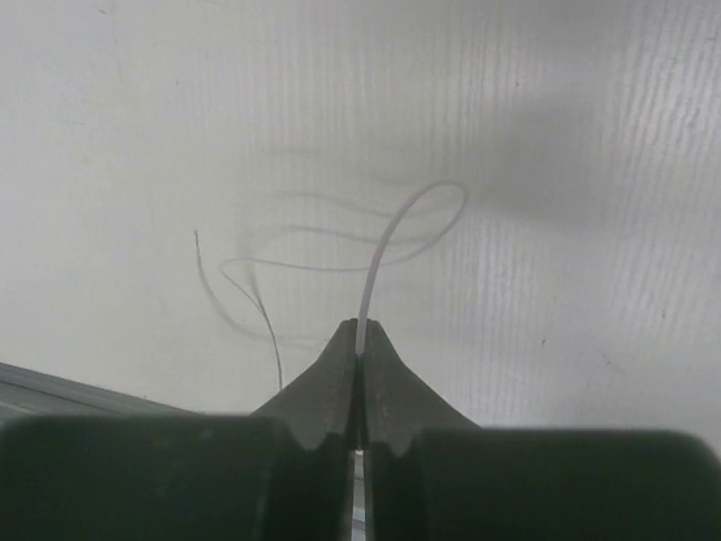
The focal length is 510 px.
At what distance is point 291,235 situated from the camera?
25.0 cm

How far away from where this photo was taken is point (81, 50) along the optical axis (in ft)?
0.85

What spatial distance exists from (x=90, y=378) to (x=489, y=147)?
300 mm

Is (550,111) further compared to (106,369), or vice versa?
(106,369)

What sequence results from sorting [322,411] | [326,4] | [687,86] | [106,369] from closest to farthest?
[322,411]
[687,86]
[326,4]
[106,369]

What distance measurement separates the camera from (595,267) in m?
0.20

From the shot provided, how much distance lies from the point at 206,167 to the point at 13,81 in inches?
5.06

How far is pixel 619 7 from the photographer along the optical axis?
0.578ft

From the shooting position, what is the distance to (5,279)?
0.34m

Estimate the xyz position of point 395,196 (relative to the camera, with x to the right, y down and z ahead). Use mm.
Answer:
(16, -33, 225)

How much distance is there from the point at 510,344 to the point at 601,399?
47mm

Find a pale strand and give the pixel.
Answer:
(402,218)

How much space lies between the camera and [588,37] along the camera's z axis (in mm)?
182

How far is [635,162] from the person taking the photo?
0.19 meters

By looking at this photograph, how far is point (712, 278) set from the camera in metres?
0.19

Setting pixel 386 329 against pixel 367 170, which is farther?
pixel 386 329

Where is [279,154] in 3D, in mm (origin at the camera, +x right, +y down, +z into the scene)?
(-37, -55, 238)

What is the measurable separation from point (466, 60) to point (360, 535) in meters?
0.17
